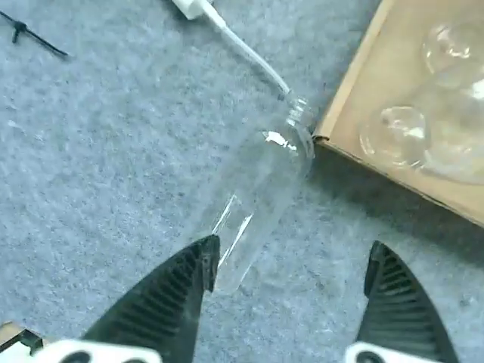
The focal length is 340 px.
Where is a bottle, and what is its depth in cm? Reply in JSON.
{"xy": [259, 179], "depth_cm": 19.8}
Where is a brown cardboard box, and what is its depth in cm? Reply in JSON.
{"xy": [387, 68], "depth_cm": 18.5}
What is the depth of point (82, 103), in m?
0.207
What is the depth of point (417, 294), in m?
0.094
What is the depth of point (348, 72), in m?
0.149
